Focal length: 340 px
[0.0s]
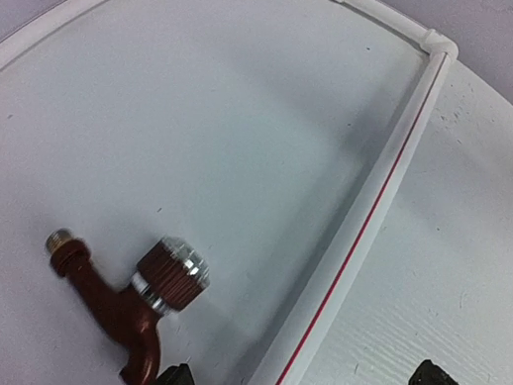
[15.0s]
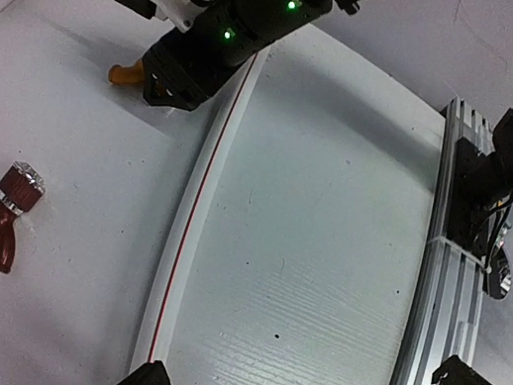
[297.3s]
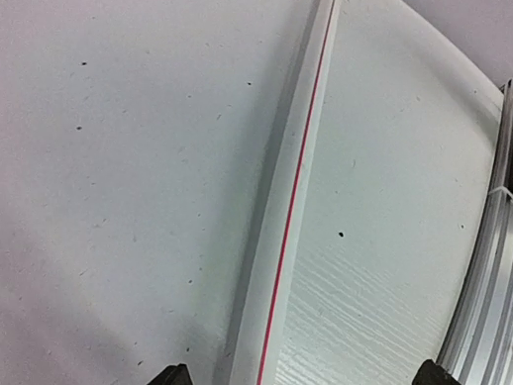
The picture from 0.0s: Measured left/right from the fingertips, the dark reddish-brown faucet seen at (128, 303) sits 10.0 centimeters left.
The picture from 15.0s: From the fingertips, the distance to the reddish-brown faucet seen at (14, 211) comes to 26.4 centimeters.
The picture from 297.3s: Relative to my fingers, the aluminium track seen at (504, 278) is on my right.
